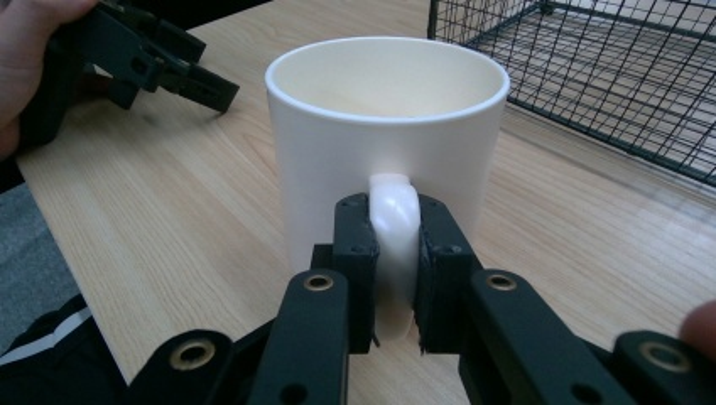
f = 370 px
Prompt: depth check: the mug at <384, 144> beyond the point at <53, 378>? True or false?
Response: False

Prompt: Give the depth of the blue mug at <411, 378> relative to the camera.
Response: No blue mug in view, so I can't say.

